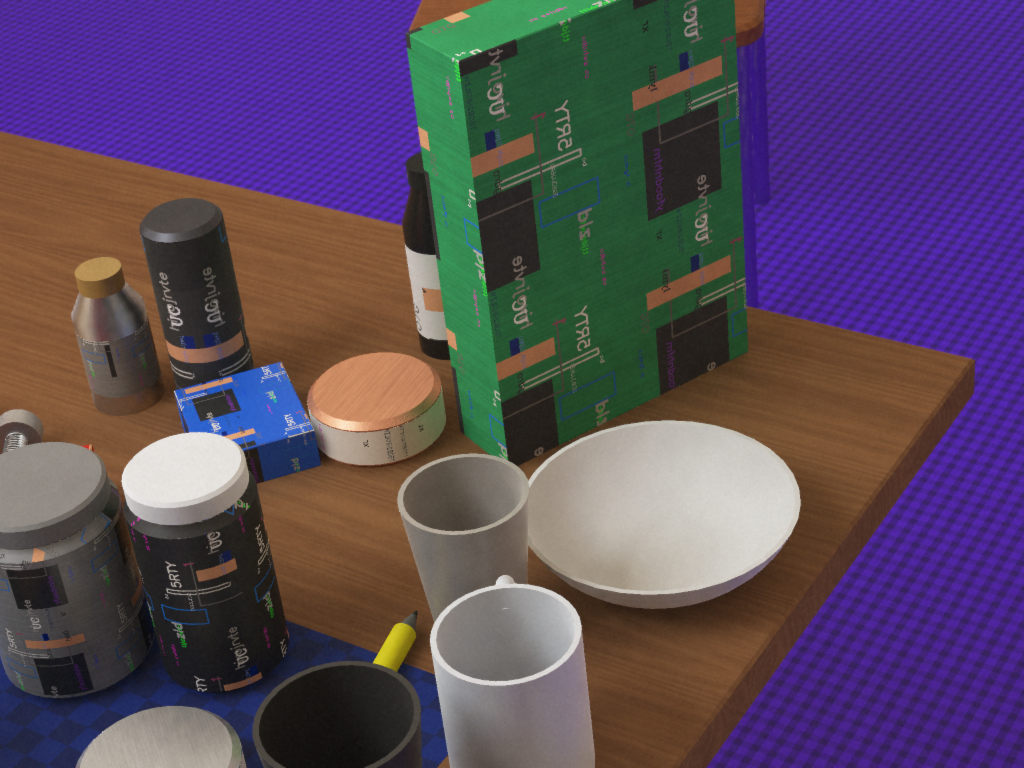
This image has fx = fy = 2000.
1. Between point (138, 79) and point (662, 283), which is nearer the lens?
point (662, 283)
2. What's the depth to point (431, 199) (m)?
1.167
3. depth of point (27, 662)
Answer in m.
1.076
